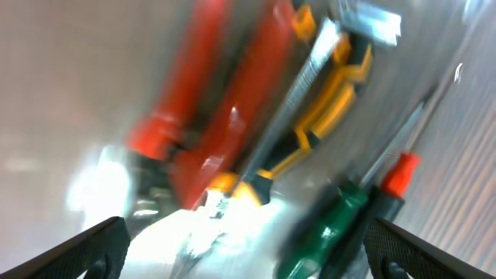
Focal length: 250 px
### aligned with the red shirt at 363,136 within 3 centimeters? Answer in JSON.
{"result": null}

